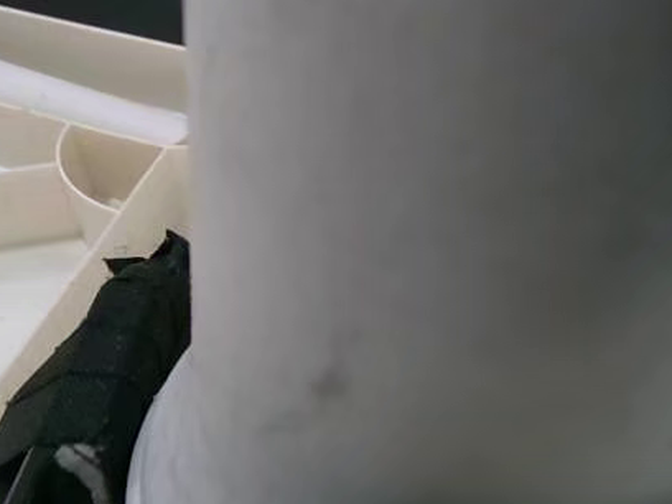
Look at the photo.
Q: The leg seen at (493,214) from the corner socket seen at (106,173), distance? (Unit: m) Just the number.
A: 0.193
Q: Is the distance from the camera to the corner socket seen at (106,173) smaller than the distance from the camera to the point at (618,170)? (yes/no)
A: No
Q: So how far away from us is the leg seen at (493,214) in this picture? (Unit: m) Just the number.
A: 0.050
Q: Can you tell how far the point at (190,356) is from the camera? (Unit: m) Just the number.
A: 0.067
